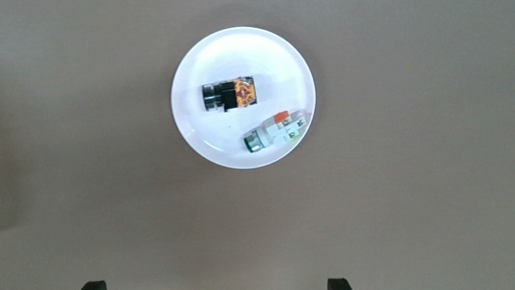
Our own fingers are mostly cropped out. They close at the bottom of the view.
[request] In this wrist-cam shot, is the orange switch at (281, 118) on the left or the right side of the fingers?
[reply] right
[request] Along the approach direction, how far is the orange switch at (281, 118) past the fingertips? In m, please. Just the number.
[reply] 0.337
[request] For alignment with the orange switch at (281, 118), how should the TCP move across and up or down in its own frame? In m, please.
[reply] 0.066 to the right, then 0.064 up
